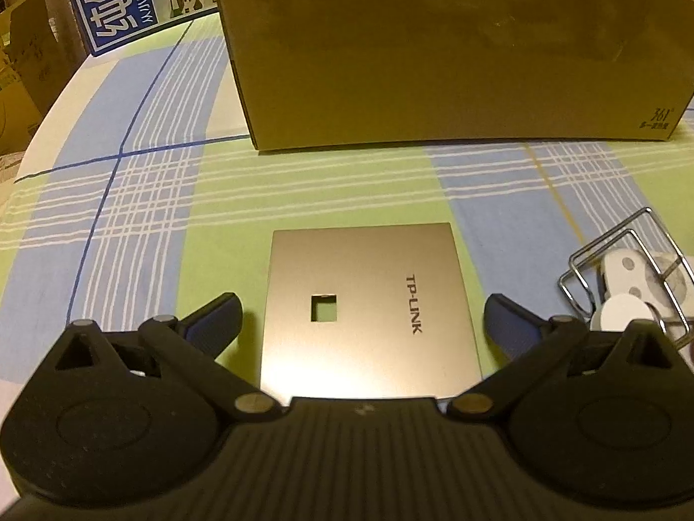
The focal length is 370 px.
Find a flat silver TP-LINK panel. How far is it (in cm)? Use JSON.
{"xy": [369, 309], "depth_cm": 15.3}
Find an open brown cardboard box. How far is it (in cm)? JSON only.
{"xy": [465, 54], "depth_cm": 18.0}
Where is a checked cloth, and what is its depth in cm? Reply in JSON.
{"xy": [173, 188], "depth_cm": 21.1}
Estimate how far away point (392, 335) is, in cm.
14.5
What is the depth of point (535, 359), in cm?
7.1
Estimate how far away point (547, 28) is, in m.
0.17
